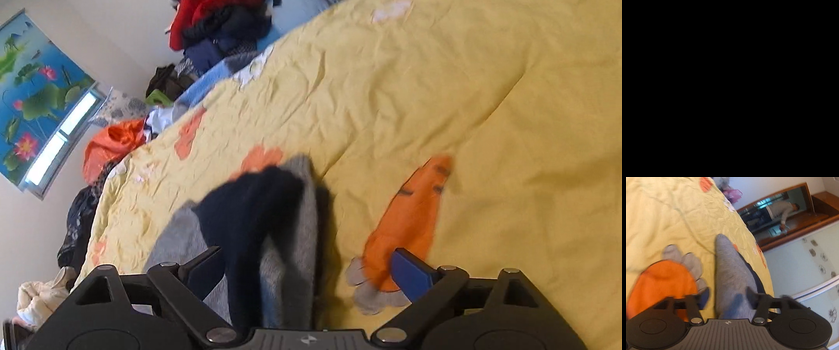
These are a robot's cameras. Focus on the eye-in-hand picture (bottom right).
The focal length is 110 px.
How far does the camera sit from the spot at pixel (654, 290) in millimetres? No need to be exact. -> 88
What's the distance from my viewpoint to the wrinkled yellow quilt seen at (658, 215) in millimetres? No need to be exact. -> 120
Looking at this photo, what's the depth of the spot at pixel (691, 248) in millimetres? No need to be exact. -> 166
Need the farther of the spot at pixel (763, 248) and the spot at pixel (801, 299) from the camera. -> spot at pixel (763, 248)
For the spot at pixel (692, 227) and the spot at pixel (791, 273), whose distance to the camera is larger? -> spot at pixel (791, 273)
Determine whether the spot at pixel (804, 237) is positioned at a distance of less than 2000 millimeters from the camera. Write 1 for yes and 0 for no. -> 1
